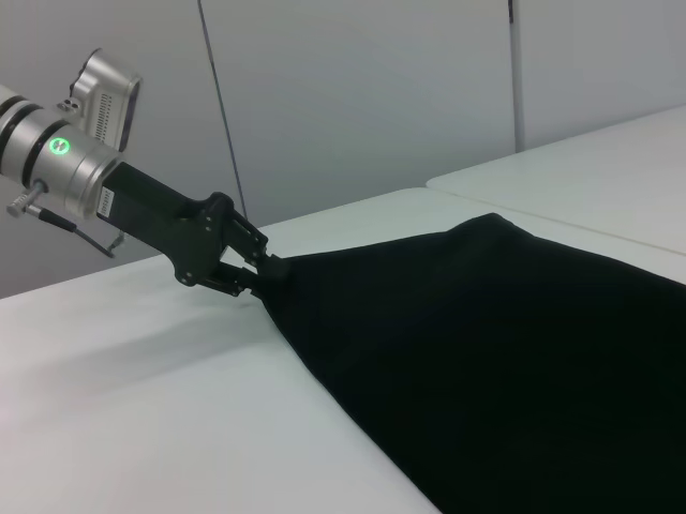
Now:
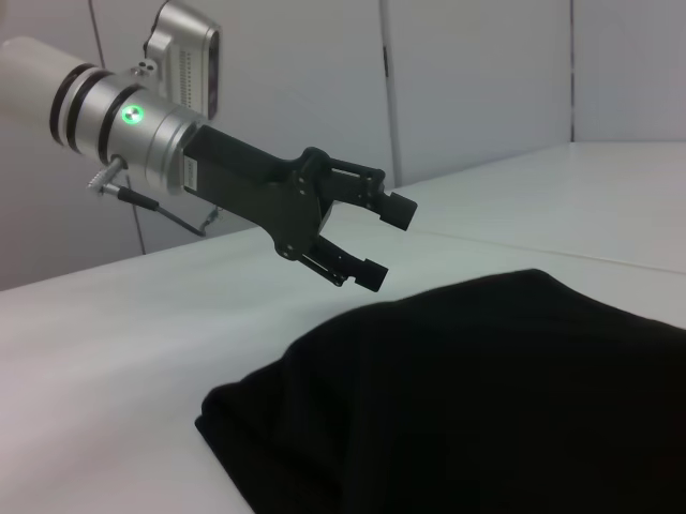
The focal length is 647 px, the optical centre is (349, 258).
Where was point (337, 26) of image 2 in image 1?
out of view
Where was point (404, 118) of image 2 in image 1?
[530, 71]
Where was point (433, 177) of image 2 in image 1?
[562, 137]
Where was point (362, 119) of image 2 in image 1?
[481, 74]
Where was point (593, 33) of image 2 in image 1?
out of view
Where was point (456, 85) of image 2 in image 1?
[594, 30]
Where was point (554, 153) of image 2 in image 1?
out of view
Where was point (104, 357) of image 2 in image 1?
[184, 369]
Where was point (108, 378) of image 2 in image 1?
[183, 401]
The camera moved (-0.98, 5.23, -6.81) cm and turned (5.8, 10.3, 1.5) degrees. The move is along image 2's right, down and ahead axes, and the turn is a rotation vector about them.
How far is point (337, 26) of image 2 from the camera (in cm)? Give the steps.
Match in image 1: out of view, so can't triangulate
Depth by eye ≈ 94.5 cm
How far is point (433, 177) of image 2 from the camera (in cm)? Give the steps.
Match in image 1: (562, 137)
Lens distortion: small
Without the rotation = (562, 137) rotated by (-5.8, -10.3, -1.5) degrees = (435, 204)
Shift in y = 204 - 177 = 27 px
Pixels from centre = 204 - 258 = -54 px
Depth = (focal length × move down - pixels from centre × move ahead) / shift = (647 × 5.23 - (-54) × (-6.81)) / 27 = (3383.81 - 367.74) / 27 = 3016.07 / 27 = 111.7 cm
